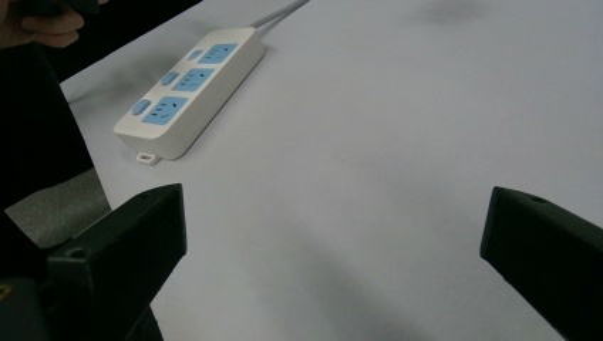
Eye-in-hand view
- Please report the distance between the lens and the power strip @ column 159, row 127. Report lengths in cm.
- The estimated depth of the power strip @ column 159, row 127 from the camera is 25.2 centimeters.
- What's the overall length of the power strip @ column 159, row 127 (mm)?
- The span of the power strip @ column 159, row 127 along its longest direction is 166 millimeters.
